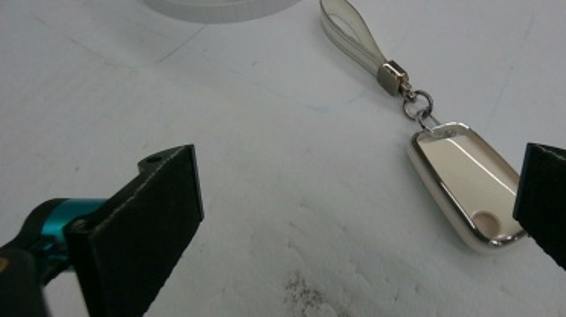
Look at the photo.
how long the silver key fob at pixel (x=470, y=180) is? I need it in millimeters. 65mm.
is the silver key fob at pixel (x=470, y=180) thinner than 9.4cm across Yes.
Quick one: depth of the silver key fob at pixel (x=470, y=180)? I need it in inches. 6in.
